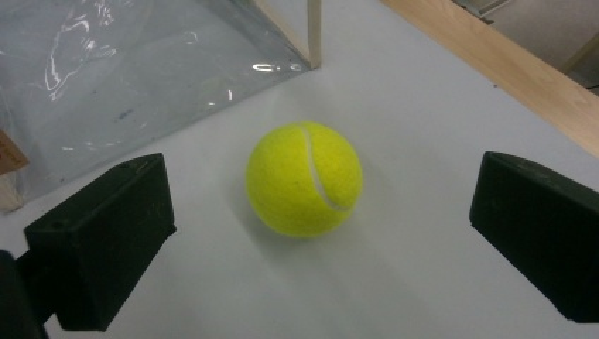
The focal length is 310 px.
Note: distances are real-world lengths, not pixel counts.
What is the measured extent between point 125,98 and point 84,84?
3.9 centimetres

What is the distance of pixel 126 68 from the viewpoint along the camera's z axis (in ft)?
0.85

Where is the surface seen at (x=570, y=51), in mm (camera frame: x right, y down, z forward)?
(1225, -532, 1381)

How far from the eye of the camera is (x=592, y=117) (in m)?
0.28

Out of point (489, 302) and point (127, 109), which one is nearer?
point (489, 302)

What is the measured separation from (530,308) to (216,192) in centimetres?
20.8

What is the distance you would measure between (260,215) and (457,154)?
0.16m

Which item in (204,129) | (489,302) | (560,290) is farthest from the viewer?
(204,129)

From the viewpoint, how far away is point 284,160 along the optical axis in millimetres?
155

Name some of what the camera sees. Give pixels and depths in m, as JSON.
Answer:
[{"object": "ball", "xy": [304, 178], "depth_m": 0.151}]

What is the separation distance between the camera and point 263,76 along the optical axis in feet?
0.86

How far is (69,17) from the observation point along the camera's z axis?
28.7cm

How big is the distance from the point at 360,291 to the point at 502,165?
129mm

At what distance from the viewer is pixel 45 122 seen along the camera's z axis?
0.752 ft

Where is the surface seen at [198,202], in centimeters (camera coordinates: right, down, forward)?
(-6.7, 2.2, 20.6)

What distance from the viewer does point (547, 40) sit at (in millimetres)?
1413

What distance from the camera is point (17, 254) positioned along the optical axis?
18.5cm

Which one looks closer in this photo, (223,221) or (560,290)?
(560,290)
